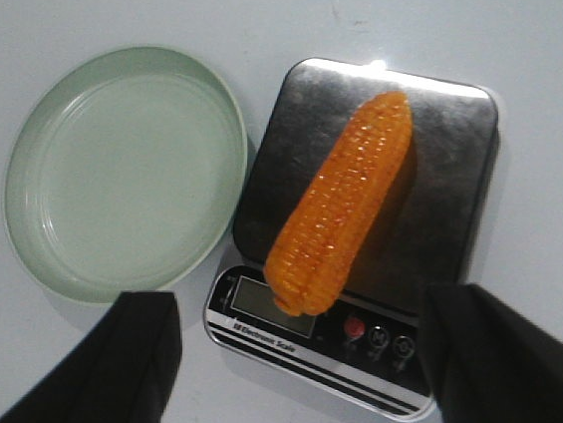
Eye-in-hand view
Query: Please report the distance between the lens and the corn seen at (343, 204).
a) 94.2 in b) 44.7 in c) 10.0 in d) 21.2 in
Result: c) 10.0 in
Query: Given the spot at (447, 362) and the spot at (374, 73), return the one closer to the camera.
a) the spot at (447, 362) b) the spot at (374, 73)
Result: a) the spot at (447, 362)
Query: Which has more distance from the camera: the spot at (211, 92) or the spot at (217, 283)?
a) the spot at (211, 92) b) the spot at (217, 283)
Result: a) the spot at (211, 92)
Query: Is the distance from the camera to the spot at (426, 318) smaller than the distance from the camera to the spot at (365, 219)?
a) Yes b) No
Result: a) Yes
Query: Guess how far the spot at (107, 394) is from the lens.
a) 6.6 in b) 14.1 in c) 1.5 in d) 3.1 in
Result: d) 3.1 in
